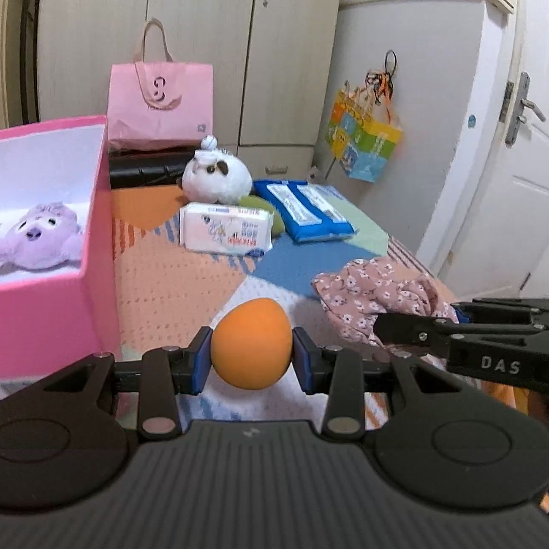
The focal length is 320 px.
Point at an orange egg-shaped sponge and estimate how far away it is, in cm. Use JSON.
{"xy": [251, 343], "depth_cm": 12.8}
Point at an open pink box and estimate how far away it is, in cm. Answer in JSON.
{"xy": [13, 330], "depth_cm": 9.5}
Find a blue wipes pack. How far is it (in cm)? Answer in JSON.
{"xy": [306, 209], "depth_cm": 35.8}
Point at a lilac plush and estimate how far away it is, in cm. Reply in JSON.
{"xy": [39, 237], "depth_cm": 23.1}
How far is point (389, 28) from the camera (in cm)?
73.0
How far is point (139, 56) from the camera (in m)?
0.788
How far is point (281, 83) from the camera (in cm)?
102.1
